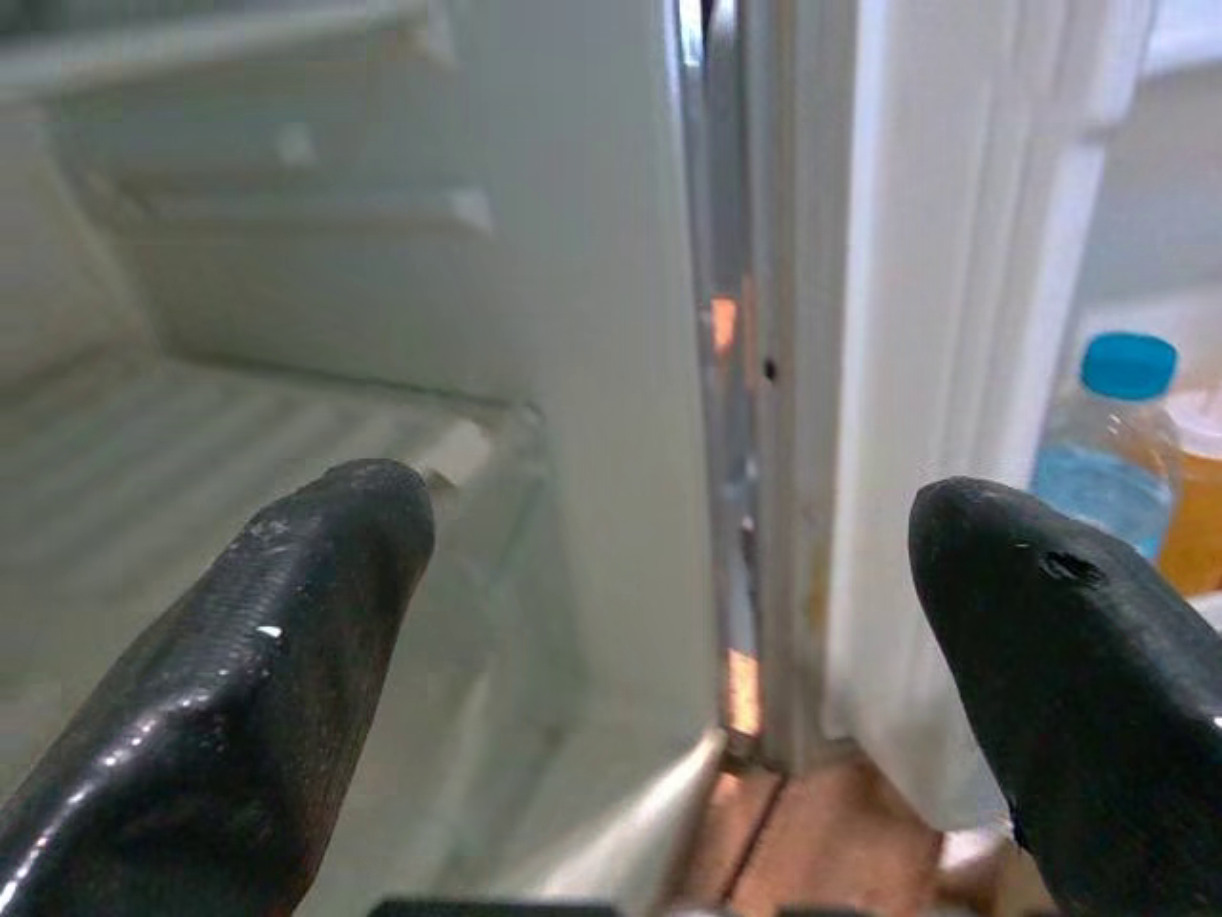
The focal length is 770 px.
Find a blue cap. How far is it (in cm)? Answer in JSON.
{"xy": [1131, 367], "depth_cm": 27.6}
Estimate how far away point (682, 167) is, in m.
0.274
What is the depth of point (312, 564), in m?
0.069
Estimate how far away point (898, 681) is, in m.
0.346
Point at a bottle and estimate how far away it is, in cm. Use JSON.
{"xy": [1110, 453], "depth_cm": 29.2}
